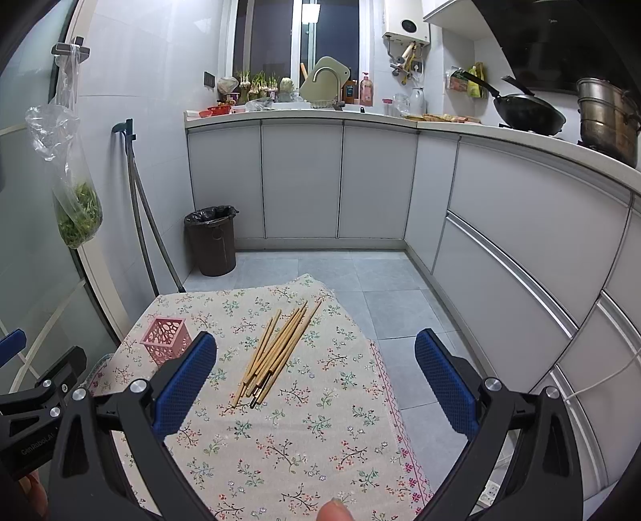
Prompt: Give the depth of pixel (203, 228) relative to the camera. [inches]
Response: 40.8 in.

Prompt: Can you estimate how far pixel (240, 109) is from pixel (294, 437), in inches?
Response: Roughly 67.8 in.

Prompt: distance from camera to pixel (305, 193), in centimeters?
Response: The camera is 124.5 cm from pixel (305, 193).

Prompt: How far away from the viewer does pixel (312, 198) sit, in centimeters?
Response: It's about 126.4 cm away.

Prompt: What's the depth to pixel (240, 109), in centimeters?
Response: Pixel (240, 109) sits about 134.8 cm away.

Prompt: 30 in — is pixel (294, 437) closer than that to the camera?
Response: yes

